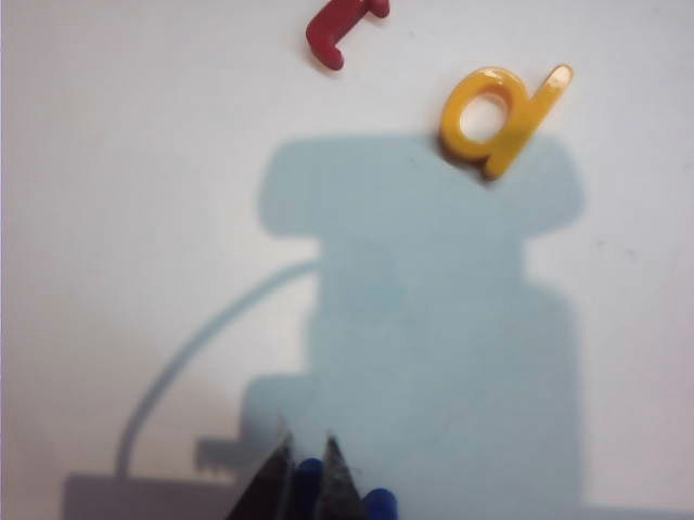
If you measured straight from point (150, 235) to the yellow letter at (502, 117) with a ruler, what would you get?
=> 0.100 metres.
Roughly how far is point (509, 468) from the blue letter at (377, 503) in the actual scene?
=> 0.034 metres.
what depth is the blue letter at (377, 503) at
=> 0.125 metres.
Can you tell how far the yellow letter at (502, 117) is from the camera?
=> 0.127 metres.
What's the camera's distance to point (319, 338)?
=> 0.132 metres.
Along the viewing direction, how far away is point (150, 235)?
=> 0.138 metres.
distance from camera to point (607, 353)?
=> 0.124 metres.
